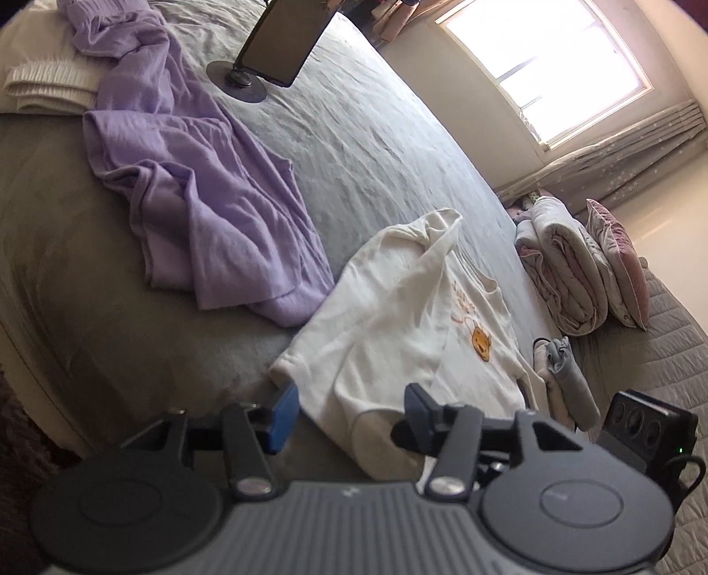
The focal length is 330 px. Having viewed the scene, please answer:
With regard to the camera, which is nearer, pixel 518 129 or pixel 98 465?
pixel 98 465

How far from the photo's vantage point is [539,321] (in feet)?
2.956

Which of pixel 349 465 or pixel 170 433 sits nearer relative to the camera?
pixel 170 433

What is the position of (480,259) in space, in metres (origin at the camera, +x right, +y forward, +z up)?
(0.274, 0.654, 0.110)

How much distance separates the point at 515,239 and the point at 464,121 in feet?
5.142

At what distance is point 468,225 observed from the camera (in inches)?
28.45

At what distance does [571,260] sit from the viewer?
1.058 metres

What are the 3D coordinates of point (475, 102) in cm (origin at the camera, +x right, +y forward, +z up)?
(97.6, 206.7, 163.6)

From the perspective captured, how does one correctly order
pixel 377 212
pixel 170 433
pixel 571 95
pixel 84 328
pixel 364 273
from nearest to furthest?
pixel 170 433, pixel 84 328, pixel 364 273, pixel 377 212, pixel 571 95

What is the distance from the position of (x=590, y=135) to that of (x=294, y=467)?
2.920m

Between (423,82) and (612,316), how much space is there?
215.1 cm

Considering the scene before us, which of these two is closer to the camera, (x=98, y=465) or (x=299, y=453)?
(x=98, y=465)

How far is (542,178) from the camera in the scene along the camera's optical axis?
2.030 meters

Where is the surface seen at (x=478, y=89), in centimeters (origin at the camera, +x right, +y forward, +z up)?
(99.6, 199.8, 172.8)

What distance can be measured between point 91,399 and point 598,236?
1.788m

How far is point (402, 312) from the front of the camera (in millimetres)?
286

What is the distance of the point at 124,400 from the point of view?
0.391ft

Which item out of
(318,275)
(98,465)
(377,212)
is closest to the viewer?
(98,465)

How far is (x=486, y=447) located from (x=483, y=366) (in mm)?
346

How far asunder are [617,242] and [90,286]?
4.987 feet

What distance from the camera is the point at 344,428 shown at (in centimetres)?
18.9

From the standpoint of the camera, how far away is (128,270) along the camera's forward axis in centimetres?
14.1

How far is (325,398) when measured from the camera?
0.192 meters
